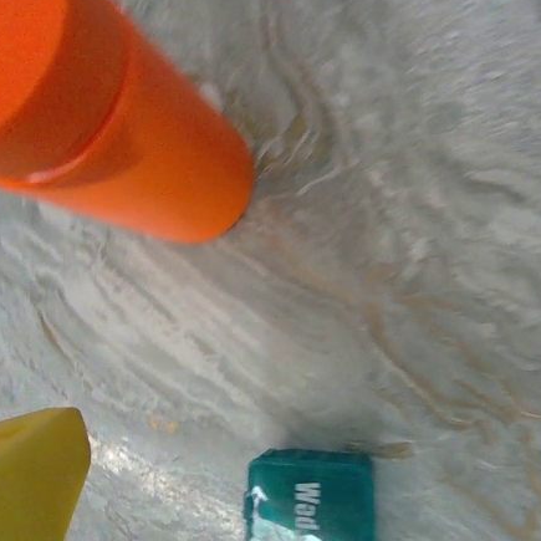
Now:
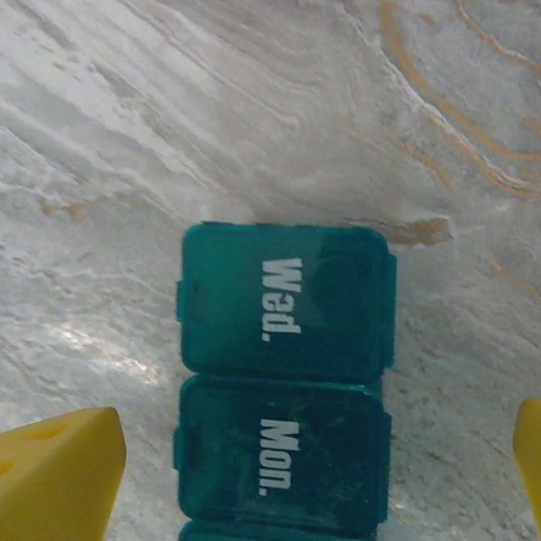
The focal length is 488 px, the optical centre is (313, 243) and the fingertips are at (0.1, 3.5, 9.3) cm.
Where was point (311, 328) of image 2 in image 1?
[326, 528]
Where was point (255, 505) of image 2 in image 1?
out of view
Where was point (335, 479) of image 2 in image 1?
out of view
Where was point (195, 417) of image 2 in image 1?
out of view
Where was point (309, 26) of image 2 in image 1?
[322, 316]
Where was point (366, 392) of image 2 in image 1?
out of view
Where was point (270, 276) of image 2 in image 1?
[300, 493]
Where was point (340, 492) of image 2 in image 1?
out of view
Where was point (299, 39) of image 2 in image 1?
[316, 324]
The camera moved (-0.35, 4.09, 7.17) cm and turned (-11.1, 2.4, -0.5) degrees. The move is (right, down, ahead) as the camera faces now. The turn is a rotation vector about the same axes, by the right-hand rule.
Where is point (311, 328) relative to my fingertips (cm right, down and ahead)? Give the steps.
In image 1: (326, 528)
Lens distortion: small
Corrected for the turn = (326, 528) rotated by (11.1, -2.4, 0.5) degrees = (303, 413)
Shift in y = 413 − 328 = 85 px
Pixels from centre = 413 − 243 = 170 px
Depth = (focal length × move down − pixels from centre × move ahead) / shift = (488 × 4.09 − 170 × 7.17) / 85 = (1995.92 − 1218.9) / 85 = 777.02 / 85 = 9.1 cm
Right of the camera = (x − centre x) × depth / focal length = (311 − 313) × 9.1 / 488 = 0.0 cm
Down from the camera = (y − centre y) × depth / focal length = (328 − 243) × 9.1 / 488 = 1.6 cm
Offset = (right, down, depth) − fingertips = (0.0, 1.6, 9.1) − (0.1, 3.5, 9.3) = (-0.1, -1.9, -0.2) cm
Between the fingers? no
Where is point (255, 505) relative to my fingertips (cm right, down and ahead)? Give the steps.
In image 1: out of view, so can't triangulate
Depth by eye ≈ 9.2 cm
Right of the camera = (x − centre x) × depth / focal length = (255 − 313) × 9.2 / 488 = -1.1 cm
Down from the camera = (y − centre y) × depth / focal length = (505 − 243) × 9.2 / 488 = 4.9 cm
Offset = (right, down, depth) − fingertips = (-1.1, 4.9, 9.2) − (0.1, 3.5, 9.3) = (-1.2, 1.4, -0.1) cm
Between the fingers? maybe
